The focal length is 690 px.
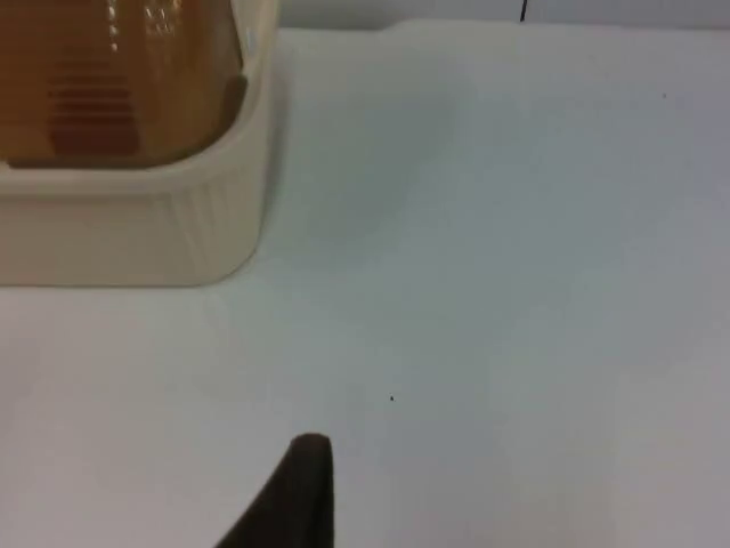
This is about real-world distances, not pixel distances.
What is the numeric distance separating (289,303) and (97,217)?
5.69 inches

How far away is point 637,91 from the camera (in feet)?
2.139

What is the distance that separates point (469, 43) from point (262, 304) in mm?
366

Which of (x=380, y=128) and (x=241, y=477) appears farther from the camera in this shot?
(x=380, y=128)

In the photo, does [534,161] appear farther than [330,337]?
Yes

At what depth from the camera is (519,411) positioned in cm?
45.7

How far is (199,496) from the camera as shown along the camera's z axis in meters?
0.425

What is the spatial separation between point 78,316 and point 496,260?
31.2 centimetres

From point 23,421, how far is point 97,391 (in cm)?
4.8

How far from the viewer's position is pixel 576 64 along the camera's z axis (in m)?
0.678

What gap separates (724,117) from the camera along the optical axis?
24.82 inches

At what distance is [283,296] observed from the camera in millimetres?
516

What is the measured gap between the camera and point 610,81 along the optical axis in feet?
2.170

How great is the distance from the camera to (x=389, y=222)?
55.9 centimetres

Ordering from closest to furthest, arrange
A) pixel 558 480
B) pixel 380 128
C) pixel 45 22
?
pixel 45 22
pixel 558 480
pixel 380 128

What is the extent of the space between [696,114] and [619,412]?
1.068ft

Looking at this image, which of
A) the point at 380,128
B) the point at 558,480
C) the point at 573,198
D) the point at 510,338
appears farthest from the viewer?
the point at 380,128

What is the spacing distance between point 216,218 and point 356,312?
0.399 ft

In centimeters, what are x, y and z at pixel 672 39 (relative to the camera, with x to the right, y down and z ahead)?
(30.8, -25.4, 70.1)

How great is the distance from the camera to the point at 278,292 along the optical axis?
517mm

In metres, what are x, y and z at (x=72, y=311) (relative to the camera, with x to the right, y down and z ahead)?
(-0.211, 0.013, 0.508)

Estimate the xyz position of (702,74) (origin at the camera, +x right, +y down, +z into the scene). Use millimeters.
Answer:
(322, -209, 667)
